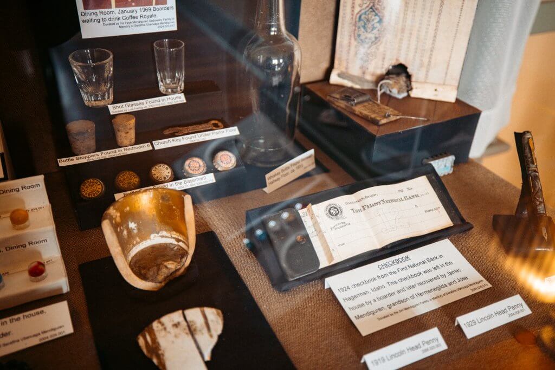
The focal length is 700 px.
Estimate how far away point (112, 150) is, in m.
0.824
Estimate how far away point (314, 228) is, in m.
0.796
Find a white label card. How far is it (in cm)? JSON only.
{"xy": [406, 286], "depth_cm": 77.5}
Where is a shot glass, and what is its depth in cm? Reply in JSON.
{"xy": [94, 75], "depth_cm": 81.2}
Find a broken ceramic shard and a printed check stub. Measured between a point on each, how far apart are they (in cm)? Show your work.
Broken ceramic shard: pixel (151, 235), depth ~ 77.5 cm
Printed check stub: pixel (373, 219), depth ~ 82.2 cm
Difference across the image ~ 25.2 cm
Depth difference = 82.2 - 77.5 = 4.7 cm
Straight-line distance = sqrt(difference across the image**2 + depth difference**2) = sqrt(25.2**2 + 4.7**2) = 25.6 cm
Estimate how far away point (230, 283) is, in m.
0.772
